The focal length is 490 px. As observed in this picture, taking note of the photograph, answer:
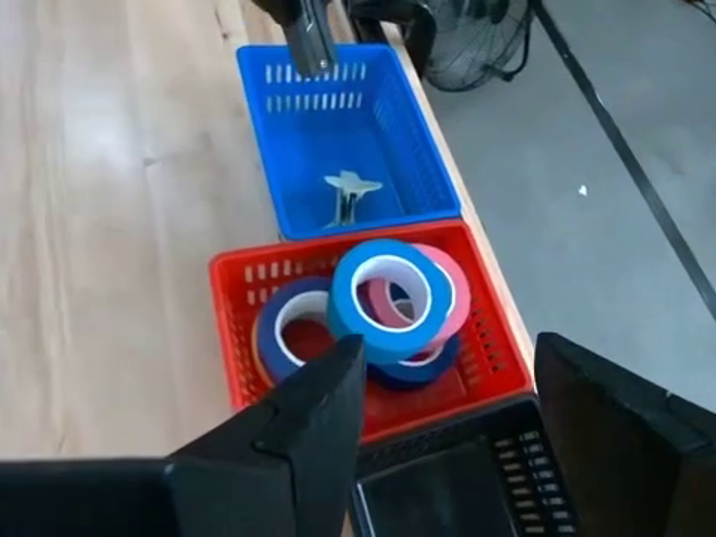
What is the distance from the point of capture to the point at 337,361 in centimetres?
8.9

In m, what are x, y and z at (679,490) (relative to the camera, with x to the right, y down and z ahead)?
(0.039, 0.027, 0.054)

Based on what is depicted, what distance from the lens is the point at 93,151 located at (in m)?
0.342

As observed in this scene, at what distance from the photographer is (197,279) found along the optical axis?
312 mm

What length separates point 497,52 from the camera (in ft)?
5.387

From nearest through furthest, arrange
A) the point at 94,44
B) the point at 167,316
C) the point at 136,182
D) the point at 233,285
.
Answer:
the point at 233,285 < the point at 167,316 < the point at 136,182 < the point at 94,44

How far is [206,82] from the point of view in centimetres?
38.7

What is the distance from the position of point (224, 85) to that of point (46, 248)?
17.5 centimetres

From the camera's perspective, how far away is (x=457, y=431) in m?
0.252

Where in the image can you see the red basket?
(243, 351)

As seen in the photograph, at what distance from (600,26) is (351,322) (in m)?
2.482

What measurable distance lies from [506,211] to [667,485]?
1.518 meters

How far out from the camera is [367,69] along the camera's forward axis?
36.5 cm

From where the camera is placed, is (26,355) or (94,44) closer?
(26,355)

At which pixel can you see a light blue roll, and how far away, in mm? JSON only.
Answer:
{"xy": [384, 293], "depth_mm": 260}

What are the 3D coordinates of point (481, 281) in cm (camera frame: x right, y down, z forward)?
(7.4, 0.8, 28.3)

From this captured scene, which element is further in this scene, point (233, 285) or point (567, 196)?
point (567, 196)

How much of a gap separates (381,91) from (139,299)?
0.745 ft

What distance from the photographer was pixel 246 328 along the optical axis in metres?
0.277
